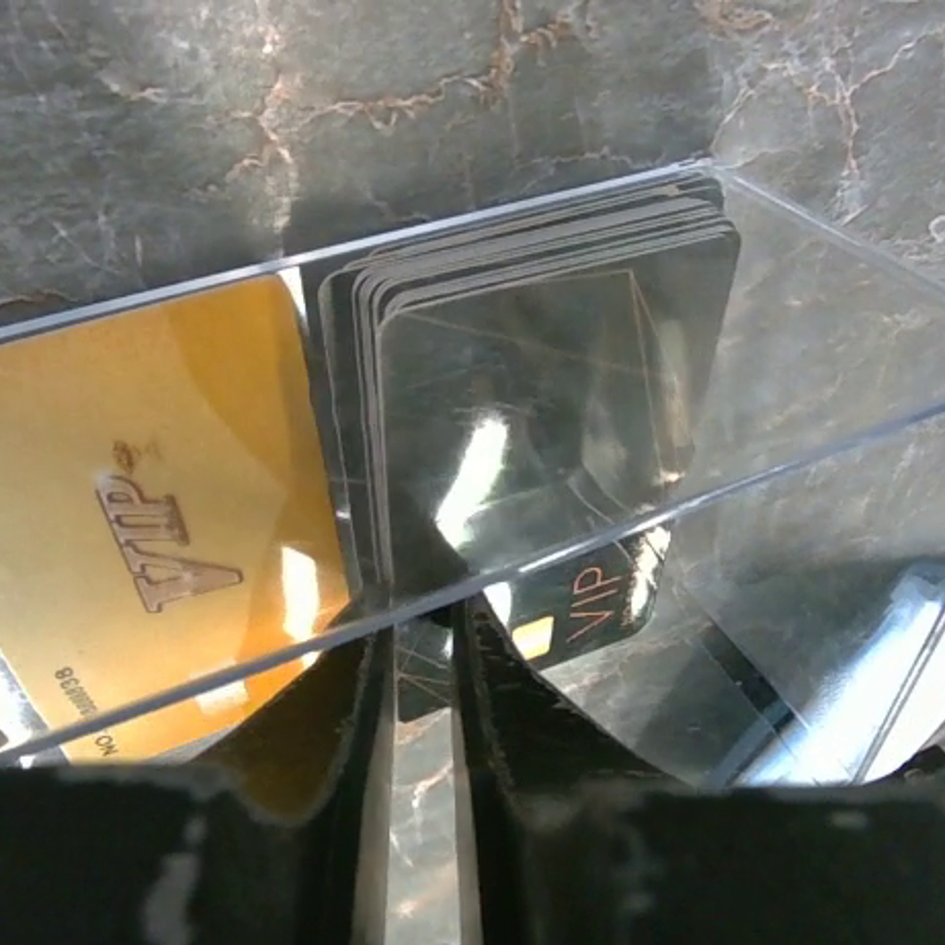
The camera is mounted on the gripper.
The side offset from the fingertips to the card @ (93, 452) works out to 4.5 centimetres left.
